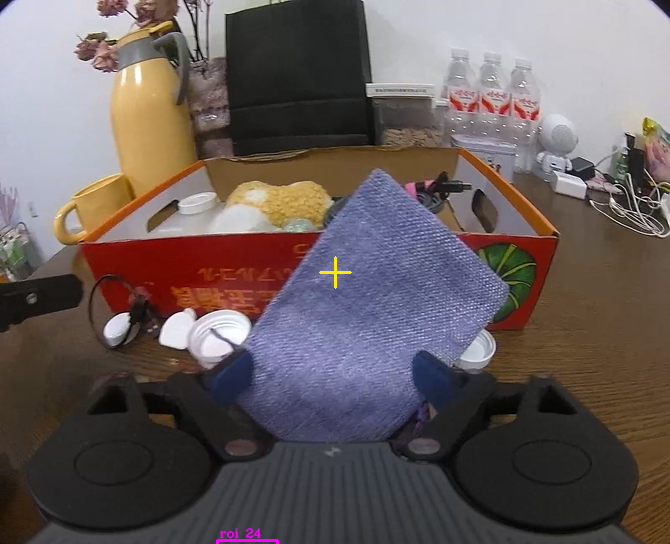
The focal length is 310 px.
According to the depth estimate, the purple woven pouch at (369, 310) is 12.3 cm from the camera.
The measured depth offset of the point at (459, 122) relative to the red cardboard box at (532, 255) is 28.5 cm.
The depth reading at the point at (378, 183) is 11.7 cm.
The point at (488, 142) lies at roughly 41.4 cm from the camera.
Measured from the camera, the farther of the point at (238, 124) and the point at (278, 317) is the point at (238, 124).
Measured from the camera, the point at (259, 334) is 12.4 cm away.
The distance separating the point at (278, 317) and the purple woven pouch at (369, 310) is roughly 3.6 cm.
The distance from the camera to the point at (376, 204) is 11.8 cm.
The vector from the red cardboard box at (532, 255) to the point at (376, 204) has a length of 9.6 cm.
